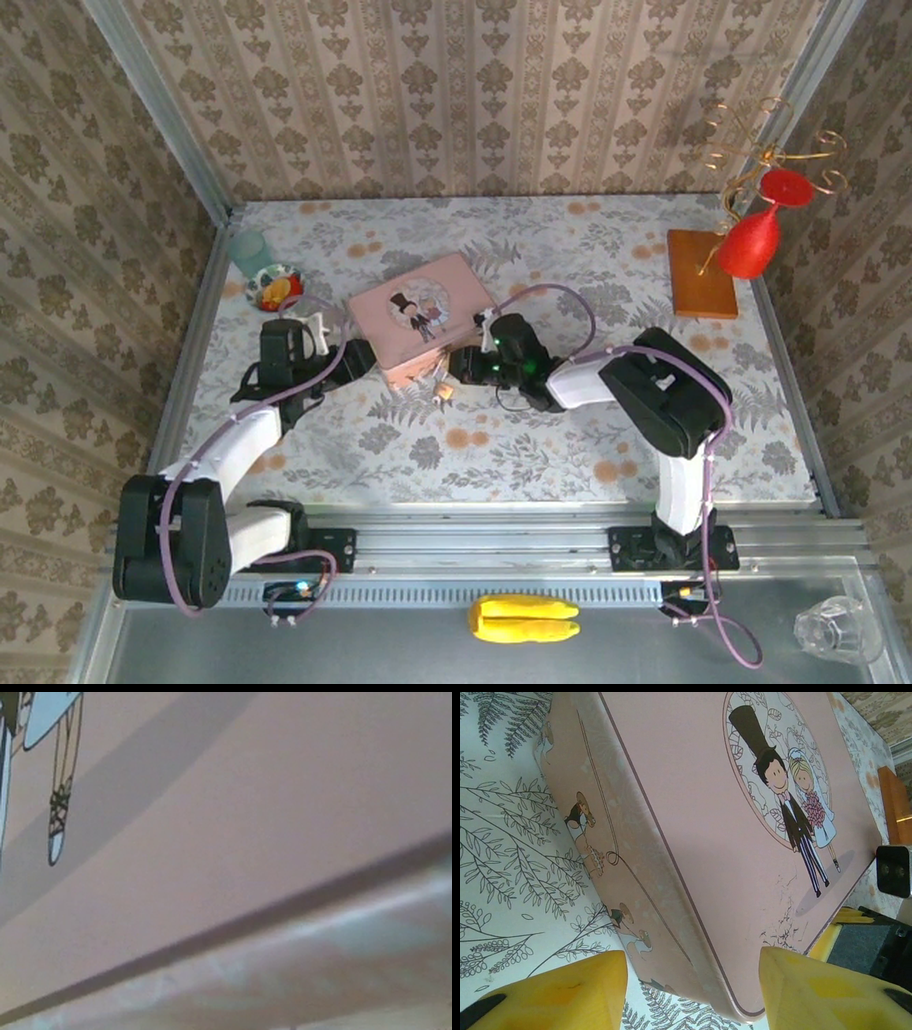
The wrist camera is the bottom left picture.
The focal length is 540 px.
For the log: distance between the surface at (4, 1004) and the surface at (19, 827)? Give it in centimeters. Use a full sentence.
A straight line from the surface at (4, 1004) to the surface at (19, 827) would be 2.5 cm long.

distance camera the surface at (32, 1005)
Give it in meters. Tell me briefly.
The depth of the surface at (32, 1005) is 0.062 m.

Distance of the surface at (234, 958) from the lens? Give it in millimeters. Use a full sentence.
The surface at (234, 958) lies at roughly 41 mm from the camera.

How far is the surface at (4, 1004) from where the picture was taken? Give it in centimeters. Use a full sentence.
Measured from the camera, the surface at (4, 1004) is 6.8 cm away.

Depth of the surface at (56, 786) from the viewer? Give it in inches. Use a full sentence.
Looking through the camera, the surface at (56, 786) is about 2.8 in away.

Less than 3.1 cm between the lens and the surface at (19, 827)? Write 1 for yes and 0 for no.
0

